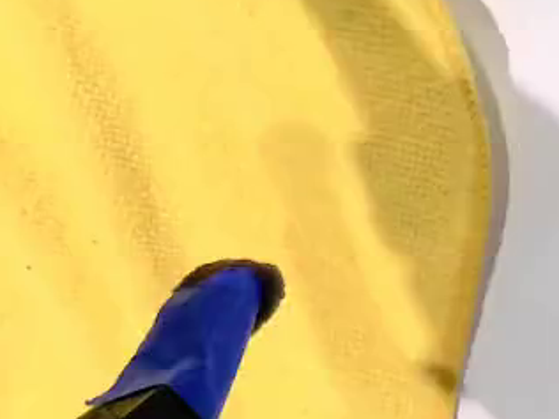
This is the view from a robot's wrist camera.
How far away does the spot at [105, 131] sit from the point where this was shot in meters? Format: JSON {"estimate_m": 0.228}
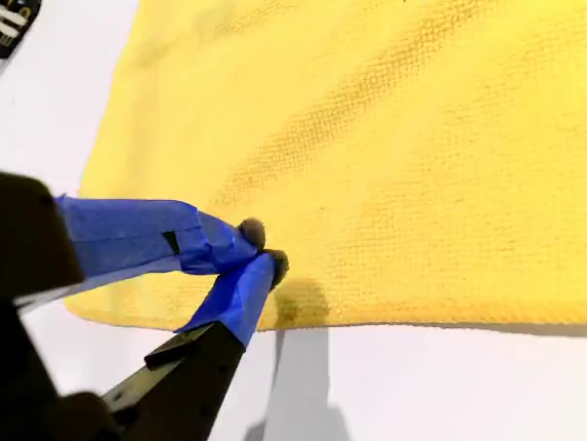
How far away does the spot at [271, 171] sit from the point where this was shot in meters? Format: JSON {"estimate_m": 0.186}
